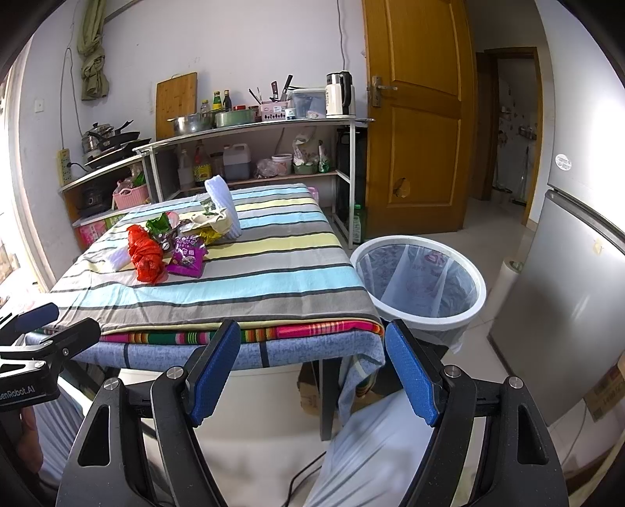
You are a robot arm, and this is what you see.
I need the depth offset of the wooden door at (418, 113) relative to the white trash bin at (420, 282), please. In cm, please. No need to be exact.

60

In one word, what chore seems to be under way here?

Cleaning

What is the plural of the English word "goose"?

Geese

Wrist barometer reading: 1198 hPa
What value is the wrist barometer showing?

1198 hPa

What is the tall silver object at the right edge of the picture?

It is a refrigerator.

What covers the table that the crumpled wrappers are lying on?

The table is covered with a striped cloth.

